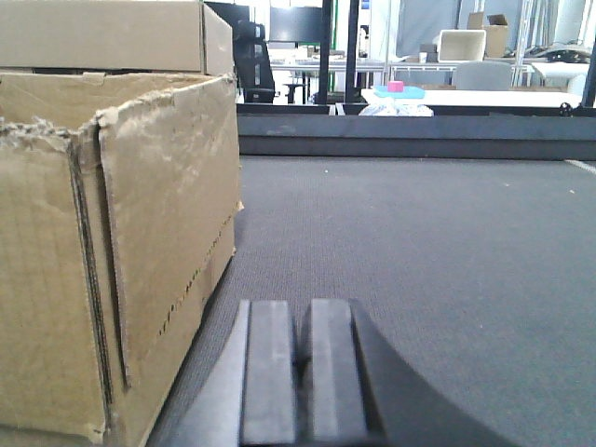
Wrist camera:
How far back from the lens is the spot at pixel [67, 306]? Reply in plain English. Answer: Somewhere near 0.189 m.
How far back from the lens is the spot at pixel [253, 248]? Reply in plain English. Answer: Somewhere near 0.522 m.
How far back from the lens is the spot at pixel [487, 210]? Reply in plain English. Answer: Somewhere near 0.639 m.
